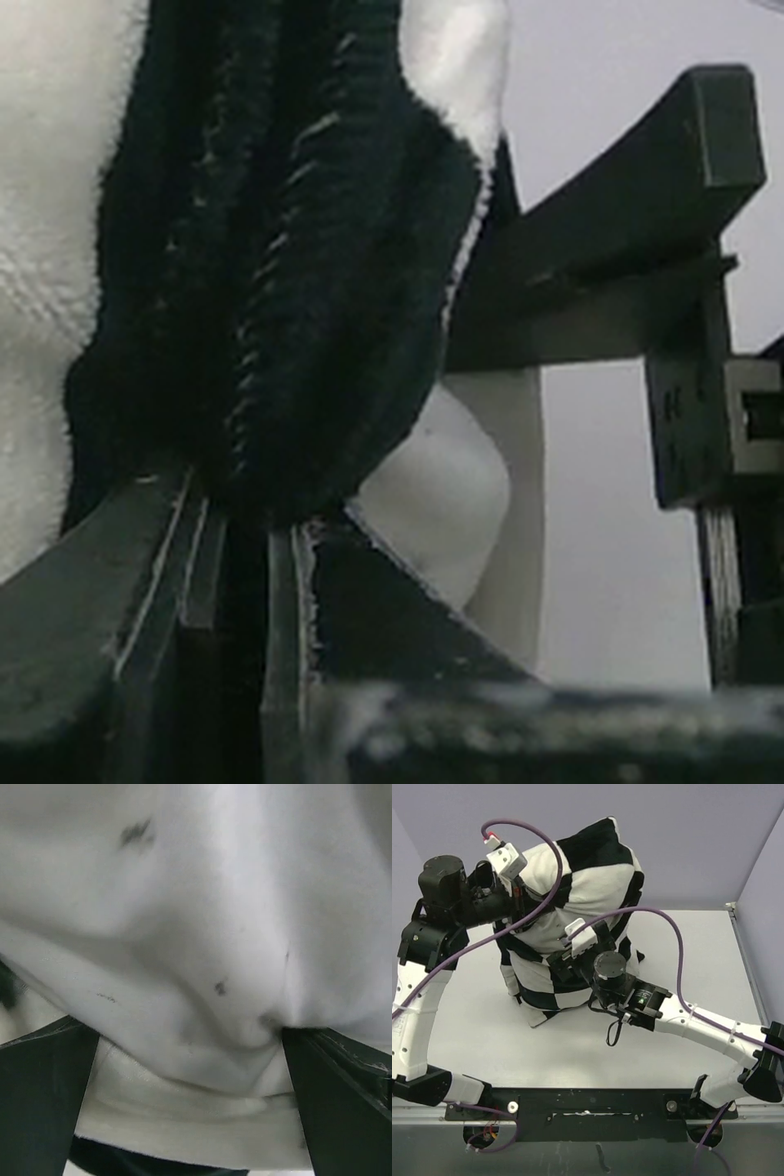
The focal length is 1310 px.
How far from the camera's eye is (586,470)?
2.299 ft

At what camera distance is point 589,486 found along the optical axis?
695 mm

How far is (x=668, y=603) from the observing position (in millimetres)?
667

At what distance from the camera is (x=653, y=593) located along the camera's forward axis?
2.197 feet

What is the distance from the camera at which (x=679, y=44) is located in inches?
34.26

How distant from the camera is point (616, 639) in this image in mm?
656

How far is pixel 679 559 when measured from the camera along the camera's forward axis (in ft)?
2.23

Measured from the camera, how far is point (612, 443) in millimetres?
710

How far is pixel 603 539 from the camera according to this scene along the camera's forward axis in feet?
2.24
